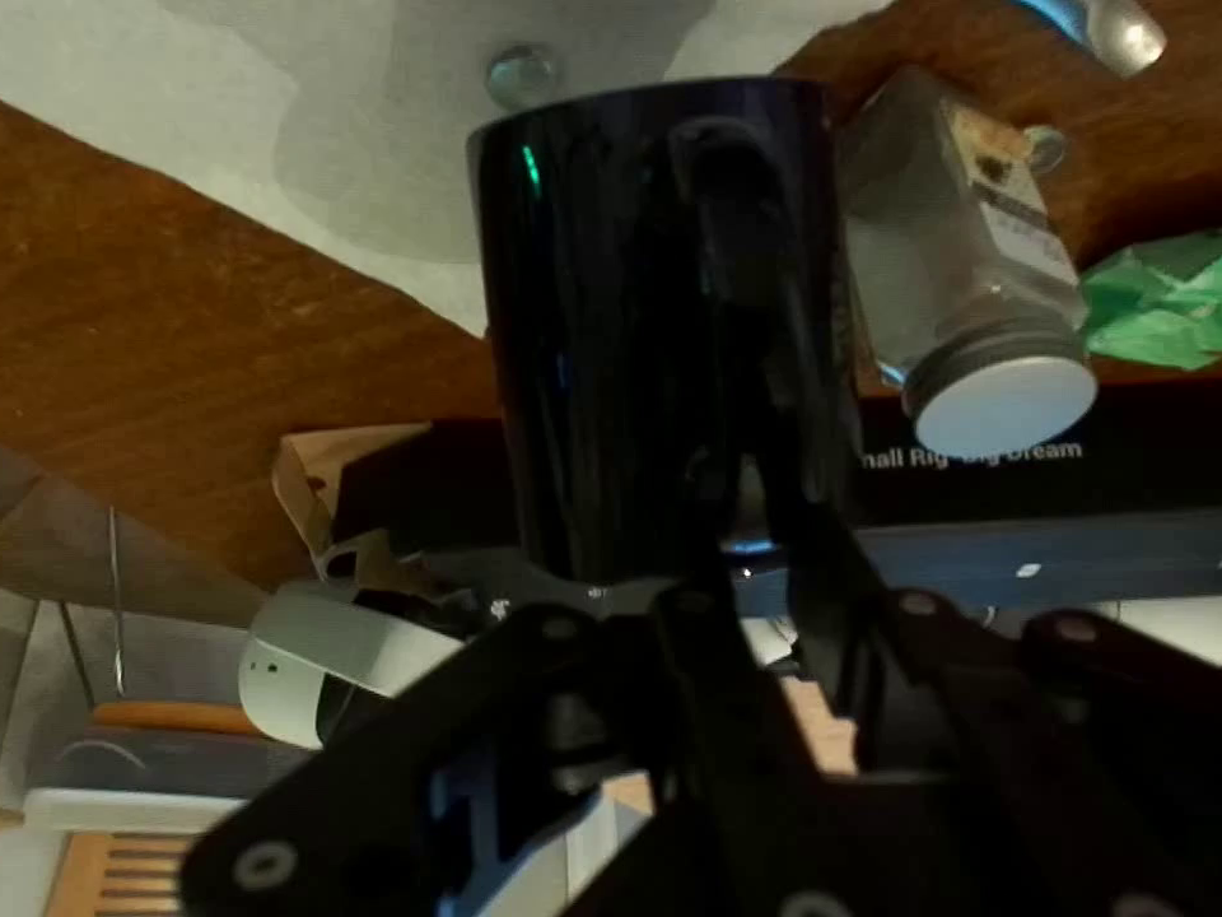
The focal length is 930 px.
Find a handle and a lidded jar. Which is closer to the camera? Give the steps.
Handle: pixel (738, 242), depth ≈ 14.8 cm
Lidded jar: pixel (955, 274), depth ≈ 22.4 cm
Depths: 14.8 < 22.4
Closer to the camera: handle
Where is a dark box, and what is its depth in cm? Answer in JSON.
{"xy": [1133, 497], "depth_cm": 36.5}
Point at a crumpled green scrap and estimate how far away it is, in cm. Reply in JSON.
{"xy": [1197, 299], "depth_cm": 30.4}
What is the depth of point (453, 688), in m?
0.107
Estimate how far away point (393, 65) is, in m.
0.256
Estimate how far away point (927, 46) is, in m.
0.257
